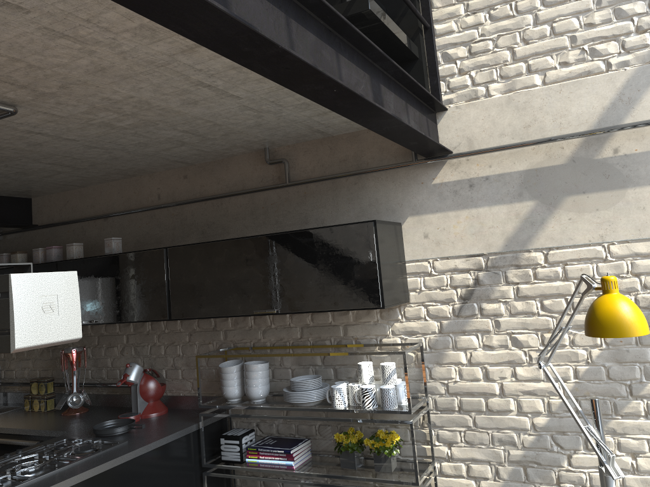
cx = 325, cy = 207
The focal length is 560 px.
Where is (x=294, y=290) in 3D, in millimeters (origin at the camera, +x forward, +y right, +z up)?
(2838, -152, -420)

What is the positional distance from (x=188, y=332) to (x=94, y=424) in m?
0.74

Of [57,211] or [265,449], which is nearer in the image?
[265,449]

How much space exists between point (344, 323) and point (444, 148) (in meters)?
1.11

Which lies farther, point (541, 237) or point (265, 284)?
point (265, 284)

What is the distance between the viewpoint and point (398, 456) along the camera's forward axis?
115 inches

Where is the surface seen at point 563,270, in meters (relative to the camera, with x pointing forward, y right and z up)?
(2.65, 1.12, -0.30)

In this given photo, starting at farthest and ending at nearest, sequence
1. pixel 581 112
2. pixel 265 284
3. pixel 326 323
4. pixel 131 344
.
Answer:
pixel 131 344 → pixel 326 323 → pixel 265 284 → pixel 581 112

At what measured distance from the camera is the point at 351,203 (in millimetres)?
3148

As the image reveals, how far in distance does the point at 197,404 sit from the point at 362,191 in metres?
1.71

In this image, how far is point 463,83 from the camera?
2.91m

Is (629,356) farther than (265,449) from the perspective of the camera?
No

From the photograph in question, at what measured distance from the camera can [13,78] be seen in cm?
197

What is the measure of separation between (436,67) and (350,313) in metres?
1.40

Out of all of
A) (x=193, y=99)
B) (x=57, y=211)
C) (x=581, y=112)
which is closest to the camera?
(x=193, y=99)

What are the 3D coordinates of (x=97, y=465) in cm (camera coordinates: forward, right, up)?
(256, -104, -118)

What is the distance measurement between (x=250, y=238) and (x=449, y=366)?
4.01 feet

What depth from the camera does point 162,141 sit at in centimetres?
300

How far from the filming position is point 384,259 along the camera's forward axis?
8.90 feet

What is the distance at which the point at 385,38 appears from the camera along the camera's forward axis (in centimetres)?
261

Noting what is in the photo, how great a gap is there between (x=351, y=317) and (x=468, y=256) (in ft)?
2.40

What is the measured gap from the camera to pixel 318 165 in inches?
128

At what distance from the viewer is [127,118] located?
256 centimetres
